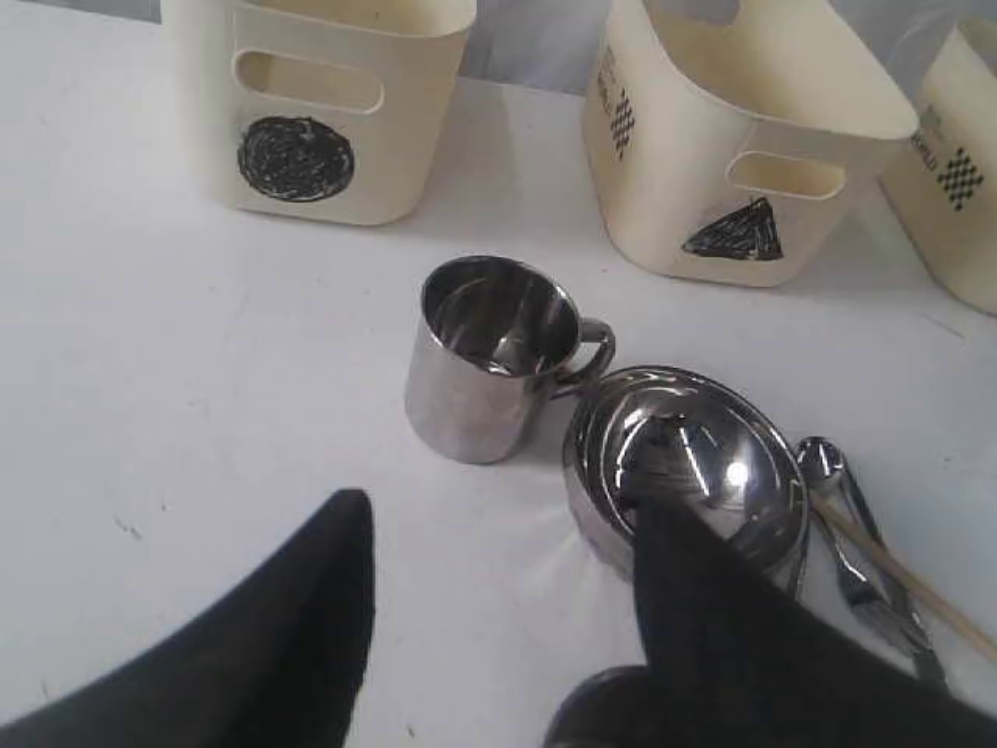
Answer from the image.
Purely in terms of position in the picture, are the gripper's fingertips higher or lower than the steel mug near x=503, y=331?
Lower

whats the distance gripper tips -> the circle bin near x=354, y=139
Approx. 37.9 cm

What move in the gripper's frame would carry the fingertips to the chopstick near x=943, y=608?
23.4 cm right, 20.4 cm down and 23.2 cm forward

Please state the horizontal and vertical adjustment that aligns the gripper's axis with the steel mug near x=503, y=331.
0.3 cm right and 7.0 cm down

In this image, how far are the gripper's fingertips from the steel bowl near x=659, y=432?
Approx. 29.5 cm

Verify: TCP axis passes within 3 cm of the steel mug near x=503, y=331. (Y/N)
N

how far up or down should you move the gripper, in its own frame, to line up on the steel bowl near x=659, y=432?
11.5 cm down

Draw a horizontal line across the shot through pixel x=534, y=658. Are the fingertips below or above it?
Above

